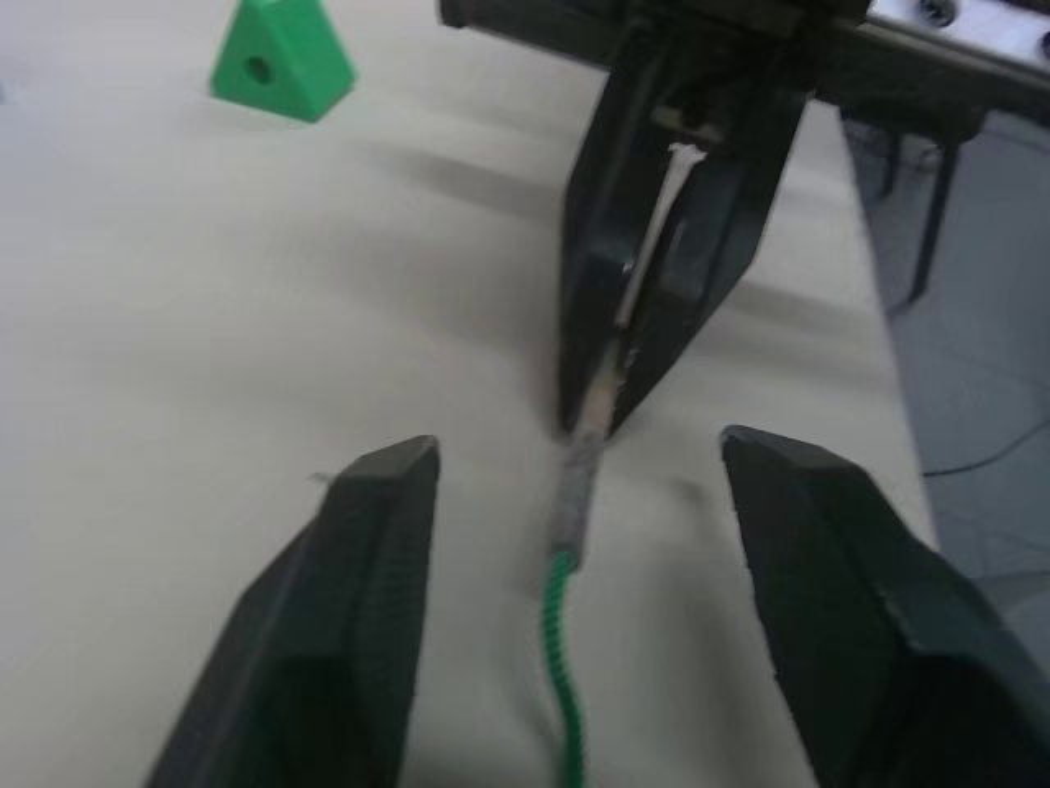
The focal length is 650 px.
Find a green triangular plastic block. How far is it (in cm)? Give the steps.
Location: (283, 64)
Edge pixels: (226, 38), (353, 71)
Size in pixels = sqrt((353 - 226)^2 + (71 - 38)^2) = 131 px
True size ≈ 3.5 cm
Distance = focal length * true size / size in pixels = 650 * 3.5 / 131 = 17.4 cm
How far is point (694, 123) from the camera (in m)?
0.111
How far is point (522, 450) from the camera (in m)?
0.112
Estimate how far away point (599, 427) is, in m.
0.107
